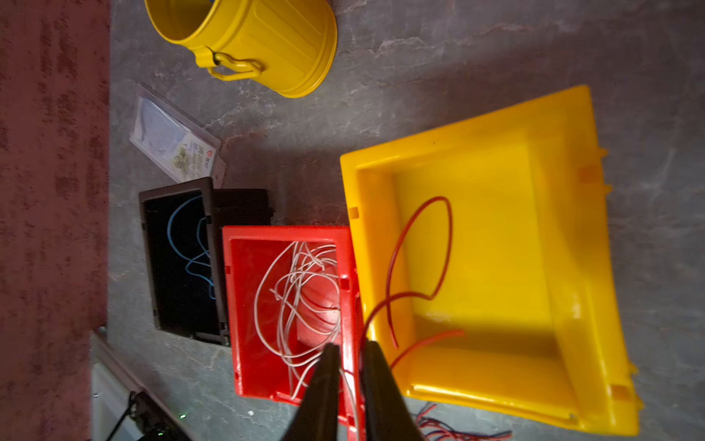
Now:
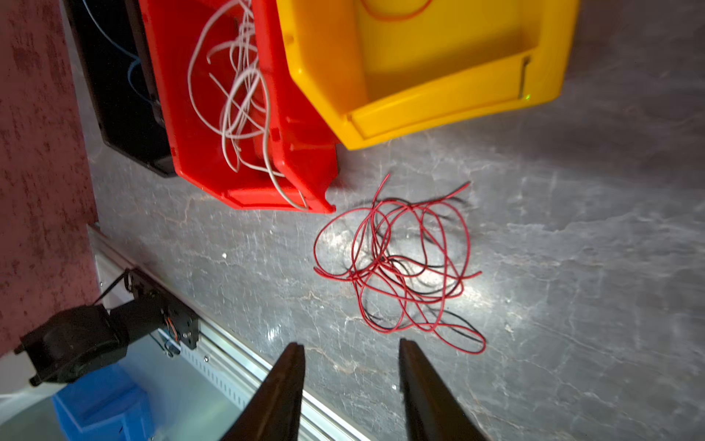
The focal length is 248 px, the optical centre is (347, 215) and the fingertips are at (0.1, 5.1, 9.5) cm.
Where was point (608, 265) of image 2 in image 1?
out of view
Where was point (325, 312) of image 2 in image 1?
out of view
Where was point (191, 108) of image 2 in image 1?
[256, 334]
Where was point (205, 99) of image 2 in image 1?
[265, 317]
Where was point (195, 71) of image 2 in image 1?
[259, 300]
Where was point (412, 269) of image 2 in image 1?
out of view
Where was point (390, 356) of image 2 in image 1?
out of view
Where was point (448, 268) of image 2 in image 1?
out of view
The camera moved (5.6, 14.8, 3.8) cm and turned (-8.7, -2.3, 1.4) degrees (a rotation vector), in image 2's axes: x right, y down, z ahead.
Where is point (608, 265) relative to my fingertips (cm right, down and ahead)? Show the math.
Match in image 1: out of view, so can't triangulate
Depth by eye: about 14.9 cm
Right of the camera: about 15.7 cm
Down from the camera: about 2.8 cm
Offset = (right, down, depth) - fingertips = (15.7, 2.8, 14.9) - (0.1, 5.1, 9.5) = (15.6, -2.3, 5.4) cm
Would the fingertips close on that exact spot? no
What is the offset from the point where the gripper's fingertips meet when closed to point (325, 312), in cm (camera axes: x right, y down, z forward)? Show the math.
Match in image 1: out of view, so can't triangulate
Depth by eye: about 26.9 cm
Right of the camera: about -2.4 cm
Down from the camera: about 9.8 cm
Offset = (right, down, depth) - fingertips = (-2.4, 9.8, 26.9) - (0.1, 5.1, 9.5) = (-2.5, 4.7, 17.4) cm
Would the fingertips close on that exact spot? no
